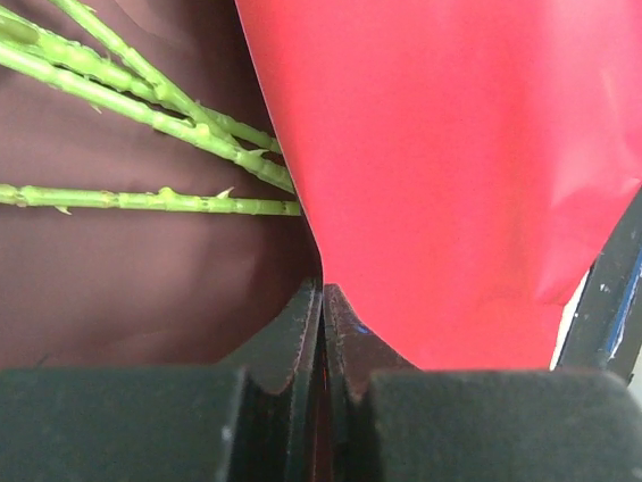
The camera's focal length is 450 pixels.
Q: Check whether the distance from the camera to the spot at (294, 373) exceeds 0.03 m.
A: yep
